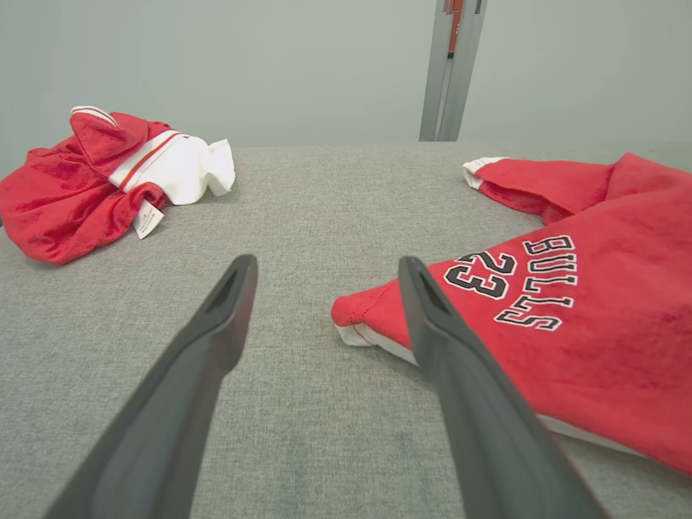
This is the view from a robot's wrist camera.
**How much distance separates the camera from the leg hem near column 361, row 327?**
18.6 cm.

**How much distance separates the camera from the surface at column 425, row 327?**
8.4 cm.

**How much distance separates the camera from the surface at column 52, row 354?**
18.6 cm.

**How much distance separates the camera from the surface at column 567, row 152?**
38.5 cm.

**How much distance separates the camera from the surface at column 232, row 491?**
14.4 cm.

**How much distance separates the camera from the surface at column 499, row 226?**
26.8 cm.

